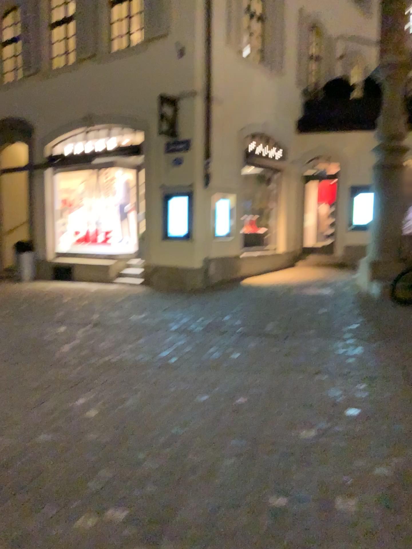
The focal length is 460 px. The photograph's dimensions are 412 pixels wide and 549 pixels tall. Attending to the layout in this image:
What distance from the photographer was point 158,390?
3.73 m

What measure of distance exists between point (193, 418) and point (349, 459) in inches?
41.8

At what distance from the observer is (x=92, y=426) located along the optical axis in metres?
3.00

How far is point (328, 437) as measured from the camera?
9.30 feet

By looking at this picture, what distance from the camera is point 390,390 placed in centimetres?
367

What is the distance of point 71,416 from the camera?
318cm

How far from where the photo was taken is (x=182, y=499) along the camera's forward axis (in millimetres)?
2176

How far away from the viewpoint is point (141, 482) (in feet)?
7.62

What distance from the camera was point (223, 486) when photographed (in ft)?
7.50

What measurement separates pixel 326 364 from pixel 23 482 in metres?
2.96

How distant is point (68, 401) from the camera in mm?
3475

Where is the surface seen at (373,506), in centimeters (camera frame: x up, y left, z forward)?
(-111, -79, 213)

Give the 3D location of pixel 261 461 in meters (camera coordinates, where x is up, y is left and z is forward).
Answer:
(-1.07, -0.32, 2.55)

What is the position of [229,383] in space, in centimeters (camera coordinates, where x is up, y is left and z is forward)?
(-99, -21, 390)

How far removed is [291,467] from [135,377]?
1.97 m
